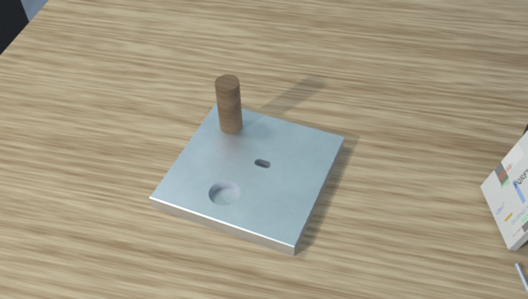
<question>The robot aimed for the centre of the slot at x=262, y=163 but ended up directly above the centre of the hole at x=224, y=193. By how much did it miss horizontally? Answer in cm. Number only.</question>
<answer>4.6</answer>
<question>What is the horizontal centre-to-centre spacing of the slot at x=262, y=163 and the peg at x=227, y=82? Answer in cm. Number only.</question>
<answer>5.7</answer>
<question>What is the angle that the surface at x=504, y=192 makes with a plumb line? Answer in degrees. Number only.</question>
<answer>17</answer>
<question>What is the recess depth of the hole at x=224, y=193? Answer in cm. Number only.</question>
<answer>0.9</answer>
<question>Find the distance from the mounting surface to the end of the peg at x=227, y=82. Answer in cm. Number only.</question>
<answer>5.4</answer>
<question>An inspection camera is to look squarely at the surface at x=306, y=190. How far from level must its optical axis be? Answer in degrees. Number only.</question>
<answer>90</answer>
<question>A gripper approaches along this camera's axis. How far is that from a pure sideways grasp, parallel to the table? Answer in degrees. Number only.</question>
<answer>47</answer>
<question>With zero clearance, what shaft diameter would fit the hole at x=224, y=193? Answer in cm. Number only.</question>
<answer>2.7</answer>
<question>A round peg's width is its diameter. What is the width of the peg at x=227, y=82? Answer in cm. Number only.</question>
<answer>2.2</answer>
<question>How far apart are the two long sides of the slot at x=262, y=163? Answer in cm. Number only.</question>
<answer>0.8</answer>
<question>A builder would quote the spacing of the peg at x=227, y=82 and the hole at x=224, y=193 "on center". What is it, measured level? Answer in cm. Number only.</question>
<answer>8.1</answer>
